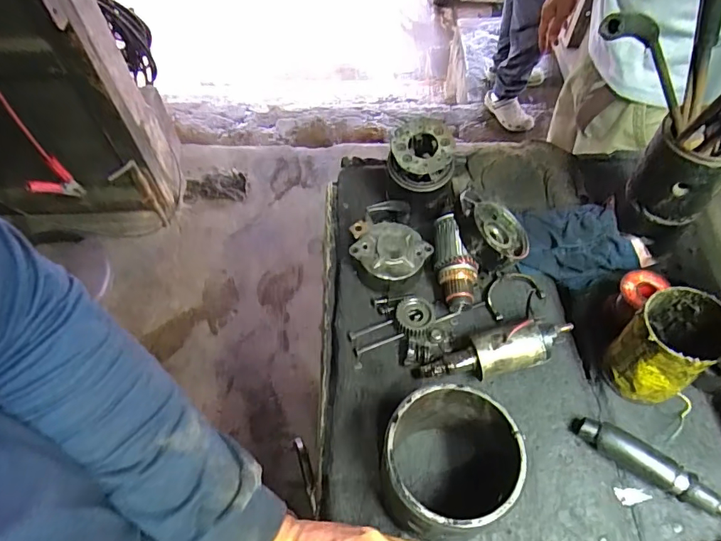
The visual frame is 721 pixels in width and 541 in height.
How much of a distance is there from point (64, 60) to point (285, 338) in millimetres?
899

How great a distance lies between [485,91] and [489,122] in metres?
0.209

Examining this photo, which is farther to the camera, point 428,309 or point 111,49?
point 111,49

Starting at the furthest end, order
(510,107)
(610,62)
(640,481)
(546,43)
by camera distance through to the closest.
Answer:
(510,107), (546,43), (610,62), (640,481)

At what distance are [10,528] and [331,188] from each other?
20.90 inches

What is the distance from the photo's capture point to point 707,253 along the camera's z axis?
588 mm

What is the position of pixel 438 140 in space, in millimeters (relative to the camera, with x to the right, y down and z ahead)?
(87, -146, 536)

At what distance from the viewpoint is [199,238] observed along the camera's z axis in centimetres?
163.1

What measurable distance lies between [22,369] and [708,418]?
59.2 centimetres

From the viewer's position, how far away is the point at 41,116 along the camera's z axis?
1.343m

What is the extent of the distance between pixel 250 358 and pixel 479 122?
5.049 feet

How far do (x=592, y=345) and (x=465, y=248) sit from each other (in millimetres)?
180

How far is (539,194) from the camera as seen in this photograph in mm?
623

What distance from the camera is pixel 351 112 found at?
230.6 centimetres

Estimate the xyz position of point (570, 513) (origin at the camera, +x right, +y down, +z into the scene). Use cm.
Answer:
(19.5, 22.5, 44.2)

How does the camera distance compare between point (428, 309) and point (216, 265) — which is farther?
point (216, 265)

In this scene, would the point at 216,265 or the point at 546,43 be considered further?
the point at 216,265

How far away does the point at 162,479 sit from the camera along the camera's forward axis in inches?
12.72

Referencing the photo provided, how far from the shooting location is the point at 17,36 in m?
1.123

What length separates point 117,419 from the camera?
32.0 centimetres

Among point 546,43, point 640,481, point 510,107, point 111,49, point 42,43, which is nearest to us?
point 640,481

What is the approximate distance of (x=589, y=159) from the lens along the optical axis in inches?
26.22

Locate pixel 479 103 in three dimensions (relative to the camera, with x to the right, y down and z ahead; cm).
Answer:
(57.2, -80.5, 230.1)
